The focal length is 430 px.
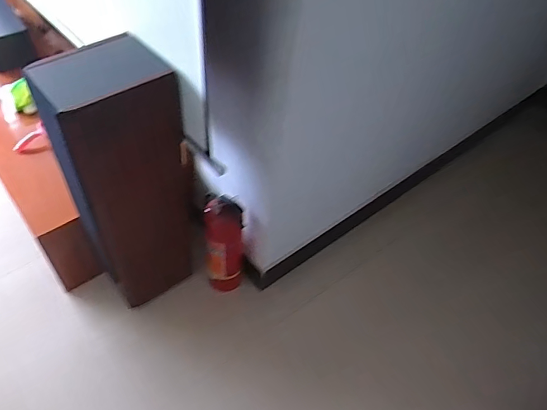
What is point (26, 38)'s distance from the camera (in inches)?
76.44

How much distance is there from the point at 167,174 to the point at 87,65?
0.346 m

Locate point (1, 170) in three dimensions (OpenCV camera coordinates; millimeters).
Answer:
(-999, -125, 1471)

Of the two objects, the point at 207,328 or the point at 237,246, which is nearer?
the point at 237,246

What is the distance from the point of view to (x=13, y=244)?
217.8 centimetres

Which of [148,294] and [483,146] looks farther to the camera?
[148,294]

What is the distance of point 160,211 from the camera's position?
4.140 ft

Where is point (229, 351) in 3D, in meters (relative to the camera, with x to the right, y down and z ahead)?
(-0.197, 0.639, 1.779)

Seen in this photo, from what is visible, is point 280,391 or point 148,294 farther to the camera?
point 280,391

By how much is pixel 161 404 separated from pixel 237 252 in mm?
856

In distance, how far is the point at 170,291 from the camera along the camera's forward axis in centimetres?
164.5

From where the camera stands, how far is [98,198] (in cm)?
108.4

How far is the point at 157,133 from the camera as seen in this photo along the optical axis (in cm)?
108.8

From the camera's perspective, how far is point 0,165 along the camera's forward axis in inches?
58.25

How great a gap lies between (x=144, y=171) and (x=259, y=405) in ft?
4.042

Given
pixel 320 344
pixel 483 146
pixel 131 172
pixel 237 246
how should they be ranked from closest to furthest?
1. pixel 483 146
2. pixel 131 172
3. pixel 237 246
4. pixel 320 344

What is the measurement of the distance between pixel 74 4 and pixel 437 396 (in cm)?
205.6

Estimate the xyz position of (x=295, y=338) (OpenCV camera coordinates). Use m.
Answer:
(0.083, 0.557, 1.739)

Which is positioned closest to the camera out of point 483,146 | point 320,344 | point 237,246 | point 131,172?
point 483,146

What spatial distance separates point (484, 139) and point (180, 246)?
38.05 inches

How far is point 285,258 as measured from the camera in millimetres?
1548

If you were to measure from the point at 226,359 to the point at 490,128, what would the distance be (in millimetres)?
1374

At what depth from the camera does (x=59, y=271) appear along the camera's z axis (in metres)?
1.474
